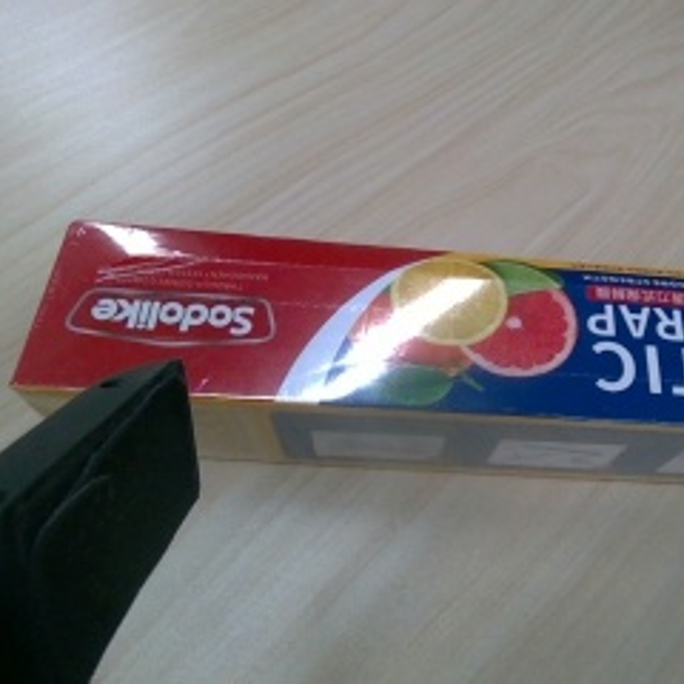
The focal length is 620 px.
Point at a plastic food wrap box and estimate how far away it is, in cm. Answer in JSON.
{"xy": [374, 354], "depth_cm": 16.0}
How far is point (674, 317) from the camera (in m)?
0.17
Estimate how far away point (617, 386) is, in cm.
16.3
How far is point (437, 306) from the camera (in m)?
0.17
